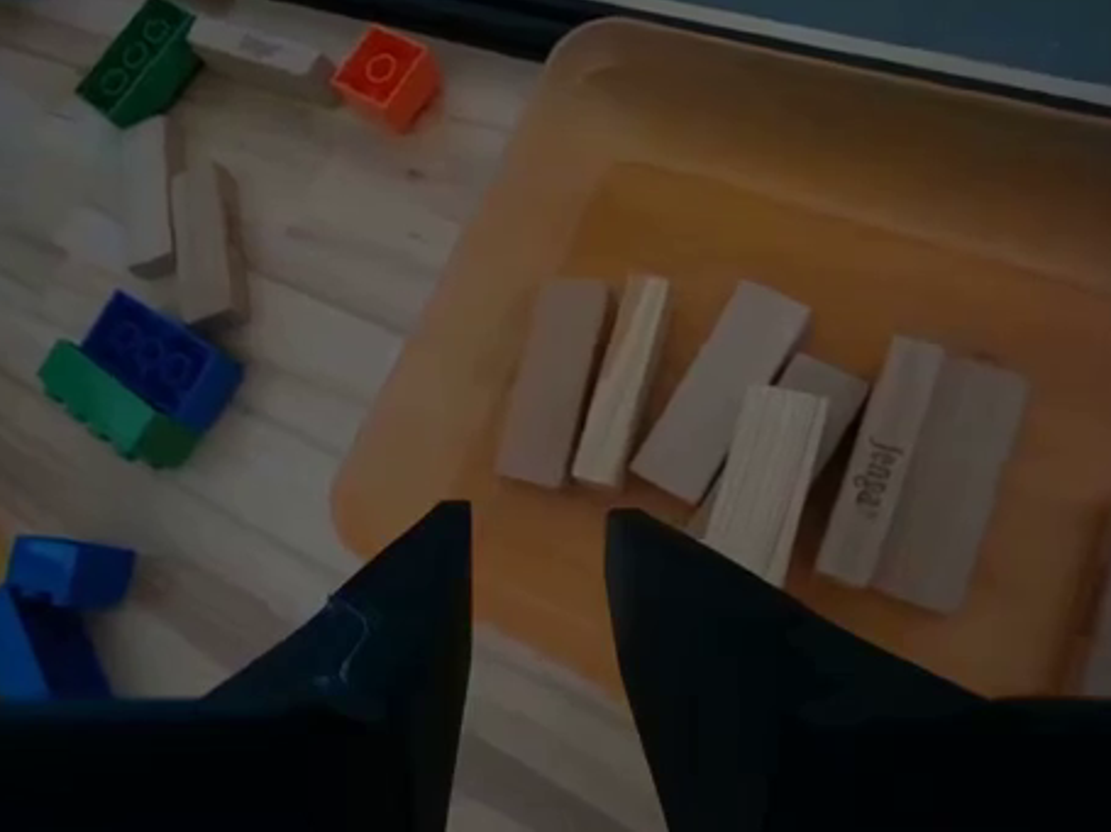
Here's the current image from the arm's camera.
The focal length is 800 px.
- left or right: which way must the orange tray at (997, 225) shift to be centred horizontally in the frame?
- left
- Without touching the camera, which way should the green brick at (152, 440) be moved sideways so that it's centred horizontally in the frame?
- right
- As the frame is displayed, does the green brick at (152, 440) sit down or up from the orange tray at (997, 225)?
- down
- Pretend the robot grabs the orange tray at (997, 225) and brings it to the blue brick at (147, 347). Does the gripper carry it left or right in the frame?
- left
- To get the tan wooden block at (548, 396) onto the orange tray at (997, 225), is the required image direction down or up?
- up
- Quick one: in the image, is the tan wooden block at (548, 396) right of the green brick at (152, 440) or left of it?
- right
